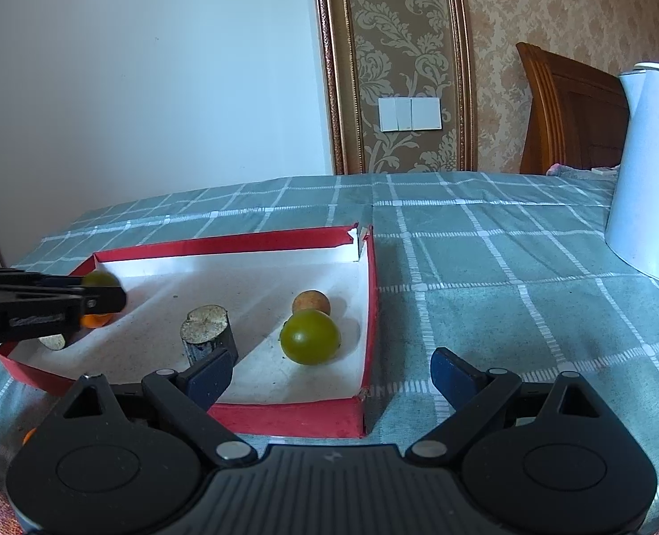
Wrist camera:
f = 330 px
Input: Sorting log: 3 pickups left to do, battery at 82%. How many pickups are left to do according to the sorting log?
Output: There are 3 pickups left to do.
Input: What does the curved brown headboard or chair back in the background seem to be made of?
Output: It seems to be made of wood.
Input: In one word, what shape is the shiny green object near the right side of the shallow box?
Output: Round
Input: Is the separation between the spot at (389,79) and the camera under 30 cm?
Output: No
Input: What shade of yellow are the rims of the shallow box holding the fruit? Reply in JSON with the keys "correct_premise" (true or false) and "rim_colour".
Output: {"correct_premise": false, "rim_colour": "red"}
